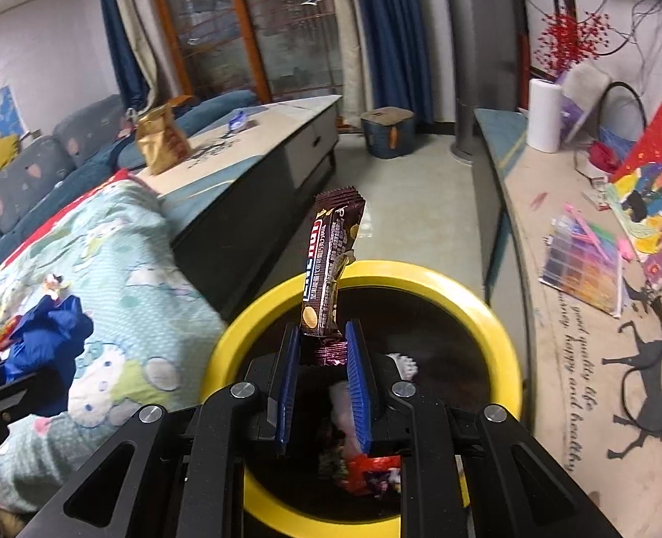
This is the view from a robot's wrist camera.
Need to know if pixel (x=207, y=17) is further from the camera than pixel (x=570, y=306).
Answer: Yes.
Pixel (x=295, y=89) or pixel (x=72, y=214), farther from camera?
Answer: Pixel (x=295, y=89).
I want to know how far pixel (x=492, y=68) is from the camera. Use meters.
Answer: 1.10 m.
